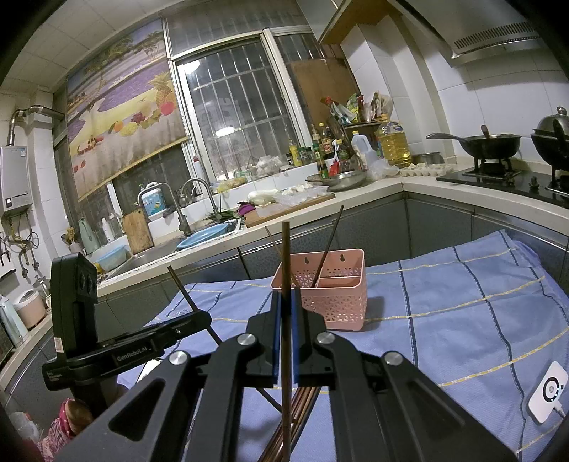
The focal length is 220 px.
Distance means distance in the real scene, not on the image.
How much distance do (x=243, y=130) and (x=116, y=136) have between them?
940 millimetres

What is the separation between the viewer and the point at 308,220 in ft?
2.681

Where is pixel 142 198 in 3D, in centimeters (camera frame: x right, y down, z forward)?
(-90.8, -27.7, 114.6)

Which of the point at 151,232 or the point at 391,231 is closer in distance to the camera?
the point at 391,231

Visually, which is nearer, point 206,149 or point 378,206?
point 378,206

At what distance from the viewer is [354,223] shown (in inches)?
33.60

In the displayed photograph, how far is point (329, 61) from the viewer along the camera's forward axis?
117.3 centimetres

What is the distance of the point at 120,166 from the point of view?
3.657 feet

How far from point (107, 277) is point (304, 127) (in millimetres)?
1469

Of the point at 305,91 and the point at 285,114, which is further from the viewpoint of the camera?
the point at 285,114

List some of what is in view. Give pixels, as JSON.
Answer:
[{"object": "brown chopstick", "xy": [285, 263]}]

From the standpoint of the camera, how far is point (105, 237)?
1.216 m

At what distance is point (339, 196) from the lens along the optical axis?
2.941 feet

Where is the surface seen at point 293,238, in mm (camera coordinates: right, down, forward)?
(25, -15, 825)

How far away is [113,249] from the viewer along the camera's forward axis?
3.911 feet

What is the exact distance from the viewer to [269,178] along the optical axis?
4.143 feet

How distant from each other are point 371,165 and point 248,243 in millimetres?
757

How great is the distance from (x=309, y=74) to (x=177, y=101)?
3.000 ft
